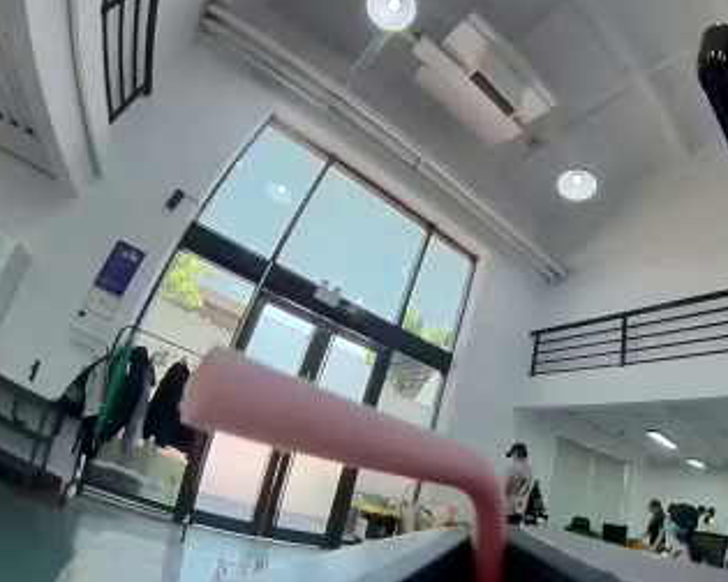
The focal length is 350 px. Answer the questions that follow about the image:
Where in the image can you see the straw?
(343, 426)

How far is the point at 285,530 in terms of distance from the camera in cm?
324.6

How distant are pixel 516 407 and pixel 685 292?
2847 millimetres

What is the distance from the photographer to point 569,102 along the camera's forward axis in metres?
4.096

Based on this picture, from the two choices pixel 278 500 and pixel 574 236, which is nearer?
pixel 278 500

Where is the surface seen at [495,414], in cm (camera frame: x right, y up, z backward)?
(174.2, -169.1, -433.7)

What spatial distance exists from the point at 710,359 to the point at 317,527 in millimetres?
4698

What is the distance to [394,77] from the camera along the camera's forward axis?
469.2 centimetres

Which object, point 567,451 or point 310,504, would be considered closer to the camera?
point 310,504

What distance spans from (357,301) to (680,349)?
3941 millimetres

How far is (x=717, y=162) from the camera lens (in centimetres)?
331.6

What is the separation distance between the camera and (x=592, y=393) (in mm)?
3522

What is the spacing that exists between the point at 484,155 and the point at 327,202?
258.5 centimetres

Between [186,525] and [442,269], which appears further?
[442,269]

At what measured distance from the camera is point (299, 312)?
400.1cm

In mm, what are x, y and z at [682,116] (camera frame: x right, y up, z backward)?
(4121, 2773, -3431)

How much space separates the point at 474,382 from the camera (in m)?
4.361

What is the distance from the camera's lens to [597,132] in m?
4.162
